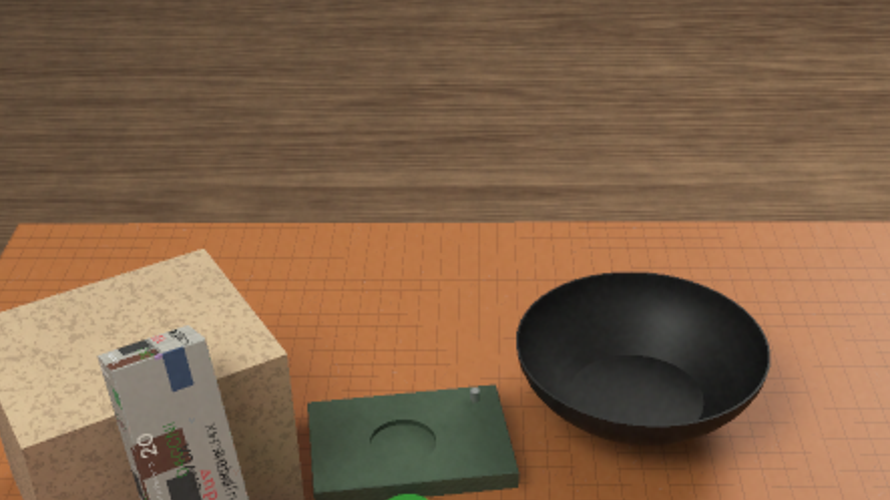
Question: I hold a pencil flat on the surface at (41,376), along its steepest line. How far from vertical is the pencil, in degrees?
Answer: 90°

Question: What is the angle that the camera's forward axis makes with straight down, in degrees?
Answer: 56°

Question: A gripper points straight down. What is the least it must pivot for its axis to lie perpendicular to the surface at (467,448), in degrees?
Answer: 0°

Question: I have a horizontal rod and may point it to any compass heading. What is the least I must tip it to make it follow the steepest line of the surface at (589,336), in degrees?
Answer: 41°

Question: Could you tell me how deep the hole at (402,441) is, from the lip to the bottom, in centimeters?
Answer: 0.4 cm

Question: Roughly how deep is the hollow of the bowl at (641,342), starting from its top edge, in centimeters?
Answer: 3.9 cm

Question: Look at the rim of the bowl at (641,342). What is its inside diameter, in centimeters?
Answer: 13.8 cm

